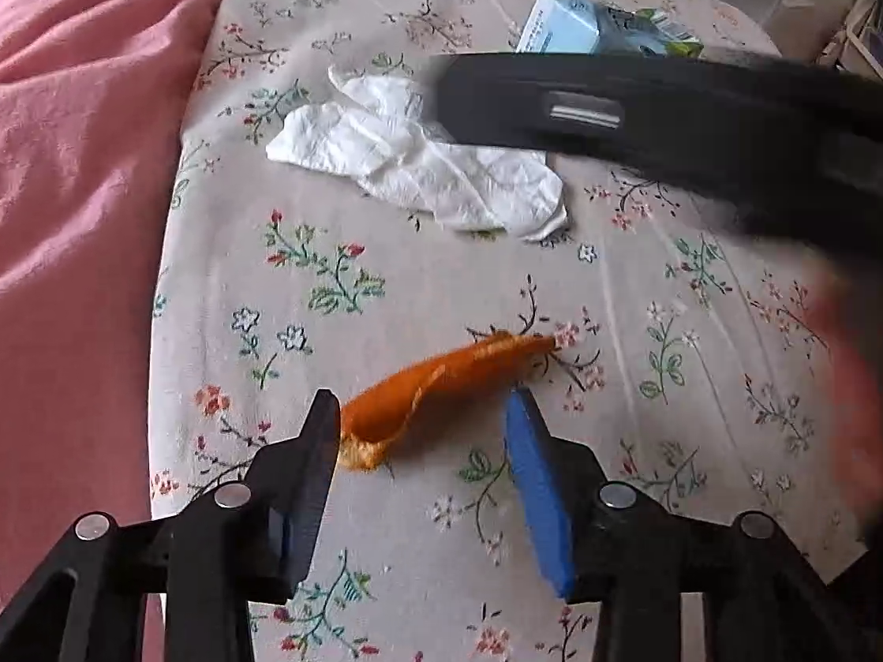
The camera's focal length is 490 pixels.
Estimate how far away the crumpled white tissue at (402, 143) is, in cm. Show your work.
True span ≈ 12.5 cm
Edges: (304, 105), (567, 207)
Span in the image = √((567 − 304)² + (207 − 105)²) = 282 px
Distance from the camera = focal length × true span ÷ span in the image = 490 × 12.5 ÷ 282 = 21.7 cm
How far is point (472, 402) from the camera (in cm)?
16.2
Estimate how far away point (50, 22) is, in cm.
17.4
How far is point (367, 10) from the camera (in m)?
0.264
